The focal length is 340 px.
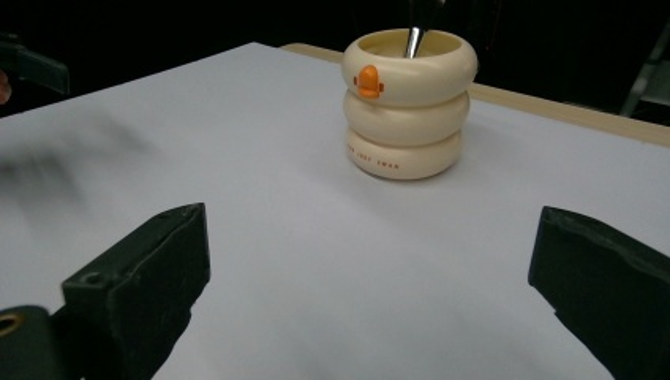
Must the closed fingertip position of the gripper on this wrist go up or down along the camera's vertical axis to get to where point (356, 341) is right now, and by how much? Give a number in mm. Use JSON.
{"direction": "down", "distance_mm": 74}

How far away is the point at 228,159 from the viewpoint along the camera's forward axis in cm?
33.5

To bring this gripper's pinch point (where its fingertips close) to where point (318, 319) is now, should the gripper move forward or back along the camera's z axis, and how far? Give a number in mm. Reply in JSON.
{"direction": "forward", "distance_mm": 82}

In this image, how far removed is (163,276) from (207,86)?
0.479m

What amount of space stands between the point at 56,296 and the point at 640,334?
0.287 metres

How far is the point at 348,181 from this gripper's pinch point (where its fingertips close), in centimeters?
18.0

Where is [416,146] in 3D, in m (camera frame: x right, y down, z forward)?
(0.063, -0.033, 0.264)

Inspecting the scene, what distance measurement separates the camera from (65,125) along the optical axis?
421 mm

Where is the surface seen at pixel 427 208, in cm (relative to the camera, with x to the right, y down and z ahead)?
(7.0, 1.4, 25.9)

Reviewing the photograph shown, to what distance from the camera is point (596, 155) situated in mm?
295

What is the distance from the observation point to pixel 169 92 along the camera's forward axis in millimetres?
484

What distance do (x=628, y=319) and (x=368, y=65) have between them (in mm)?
207

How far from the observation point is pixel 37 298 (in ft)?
0.723

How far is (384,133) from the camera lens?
10.13 inches

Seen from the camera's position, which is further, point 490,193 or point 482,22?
point 482,22

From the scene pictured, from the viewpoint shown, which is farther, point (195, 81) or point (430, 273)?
point (195, 81)

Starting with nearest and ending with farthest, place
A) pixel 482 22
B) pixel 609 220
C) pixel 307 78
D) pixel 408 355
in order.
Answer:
pixel 408 355
pixel 609 220
pixel 307 78
pixel 482 22

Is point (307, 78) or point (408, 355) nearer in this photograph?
point (408, 355)

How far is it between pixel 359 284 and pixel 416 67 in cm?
14.5

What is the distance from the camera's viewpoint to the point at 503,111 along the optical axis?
0.371 m

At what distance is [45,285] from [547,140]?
1.373 ft

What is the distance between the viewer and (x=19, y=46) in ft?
0.948

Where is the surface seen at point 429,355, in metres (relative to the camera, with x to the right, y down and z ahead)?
(0.048, 0.084, 0.174)

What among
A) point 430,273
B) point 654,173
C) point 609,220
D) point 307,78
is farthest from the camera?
point 307,78

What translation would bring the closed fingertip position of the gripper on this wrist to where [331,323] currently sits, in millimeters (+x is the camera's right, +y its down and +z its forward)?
(-11, 68, 79)

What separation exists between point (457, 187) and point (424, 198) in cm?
3.1

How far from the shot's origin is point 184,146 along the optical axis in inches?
14.22
